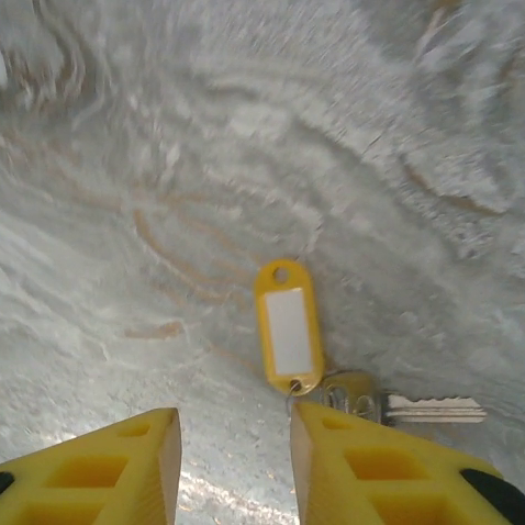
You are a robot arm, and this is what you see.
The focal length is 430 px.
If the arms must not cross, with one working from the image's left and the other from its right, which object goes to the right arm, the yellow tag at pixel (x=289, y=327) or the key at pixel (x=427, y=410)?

The key.

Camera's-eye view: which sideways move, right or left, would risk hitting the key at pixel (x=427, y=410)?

Right.

